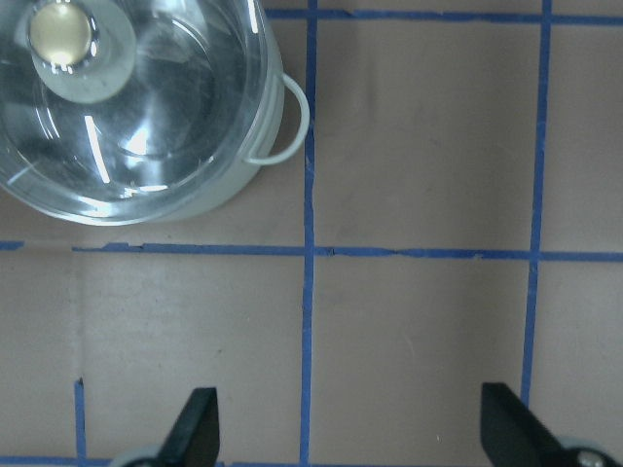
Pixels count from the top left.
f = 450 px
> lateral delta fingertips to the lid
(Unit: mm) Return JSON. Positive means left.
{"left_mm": 152}
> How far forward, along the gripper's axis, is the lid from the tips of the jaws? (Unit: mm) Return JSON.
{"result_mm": 129}
